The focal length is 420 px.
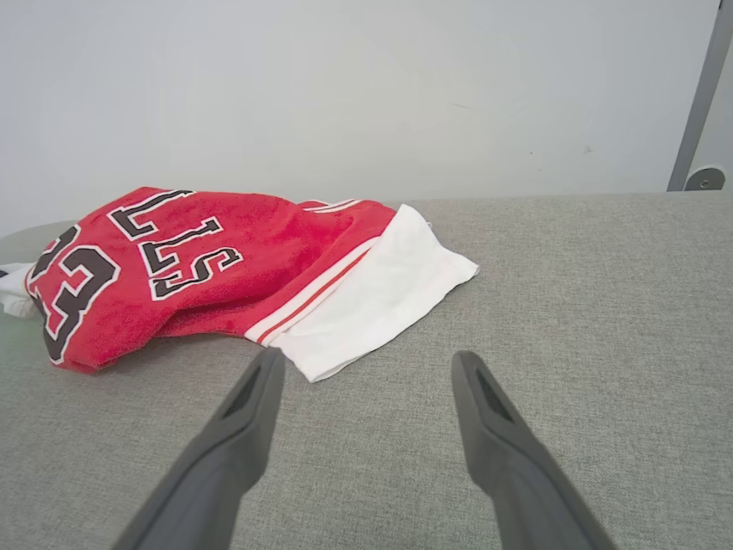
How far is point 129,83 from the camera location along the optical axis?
0.599 meters

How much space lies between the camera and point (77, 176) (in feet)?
2.375

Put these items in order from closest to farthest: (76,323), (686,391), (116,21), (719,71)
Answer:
(686,391) < (76,323) < (719,71) < (116,21)

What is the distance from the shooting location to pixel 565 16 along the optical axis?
0.452 meters

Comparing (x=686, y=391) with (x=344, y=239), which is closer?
(x=686, y=391)

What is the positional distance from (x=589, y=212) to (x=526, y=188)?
244 mm

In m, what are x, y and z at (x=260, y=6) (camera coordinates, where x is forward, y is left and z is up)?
(0.505, 0.127, 0.321)

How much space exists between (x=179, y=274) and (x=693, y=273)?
33.6cm

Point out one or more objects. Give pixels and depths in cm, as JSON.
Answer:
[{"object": "garment", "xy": [199, 262], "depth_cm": 29.2}]

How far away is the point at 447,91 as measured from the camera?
1.725 feet

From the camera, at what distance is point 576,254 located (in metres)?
0.300

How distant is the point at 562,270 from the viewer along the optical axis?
28.7cm

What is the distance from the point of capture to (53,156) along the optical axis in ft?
2.324

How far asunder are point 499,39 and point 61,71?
2.009 feet

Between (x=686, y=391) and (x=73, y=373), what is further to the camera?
(x=73, y=373)

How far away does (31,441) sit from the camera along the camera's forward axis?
0.255 meters

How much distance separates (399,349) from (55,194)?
2.636ft

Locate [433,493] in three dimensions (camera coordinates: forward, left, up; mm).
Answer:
(190, -30, -100)
